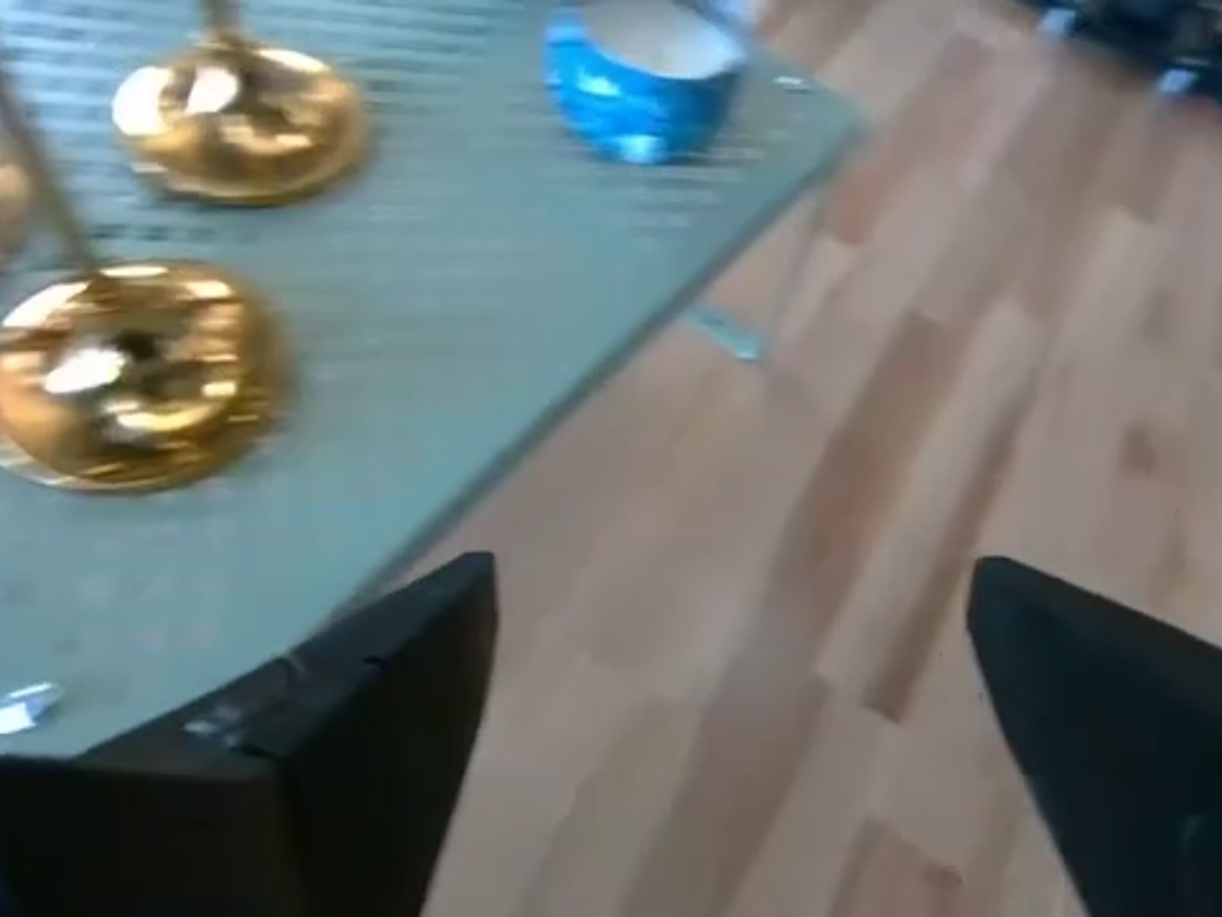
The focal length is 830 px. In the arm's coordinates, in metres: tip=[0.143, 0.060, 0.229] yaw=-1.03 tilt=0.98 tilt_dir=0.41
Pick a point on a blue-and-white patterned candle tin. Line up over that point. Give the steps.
Blue-and-white patterned candle tin: pixel (642, 54)
Spot straight below the gripper: (571, 888)
Offset right in the picture ≈ -0.010 m (measured in the arm's xy plane; from this camera angle, the point appears right of the landing spot)
Offset up in the picture ≈ 0.197 m
Picture right, in the arm's axes = (cos(yaw), sin(yaw)) = (cos(-1.03), sin(-1.03)) = (0.515, -0.857)
Picture up, in the arm's axes = (-sin(yaw), cos(yaw)) = (0.857, 0.515)
Move = offset right * picture right + offset up * picture up = -0.010 * (0.515, -0.857) + 0.197 * (0.857, 0.515) = (0.164, 0.110) m
Target = tip + move = (0.143, 0.060) + (0.164, 0.110) = (0.307, 0.170) m
Distance to move = sqrt(0.164^2 + 0.110^2) = 0.197 m
Lined up before moving (within 0.02 m)? 0.197 >= 0.02, so no
